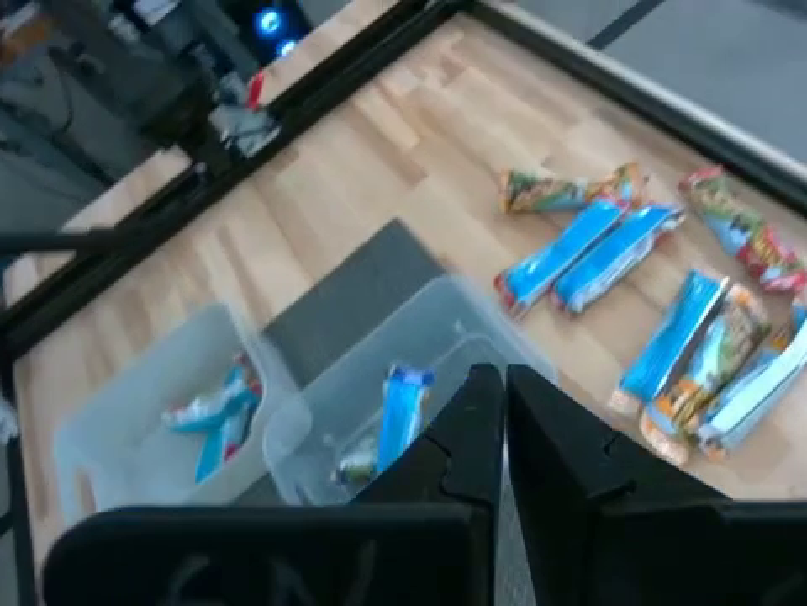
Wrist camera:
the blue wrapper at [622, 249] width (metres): 0.034
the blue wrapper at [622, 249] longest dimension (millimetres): 119
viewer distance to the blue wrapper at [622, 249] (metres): 0.444
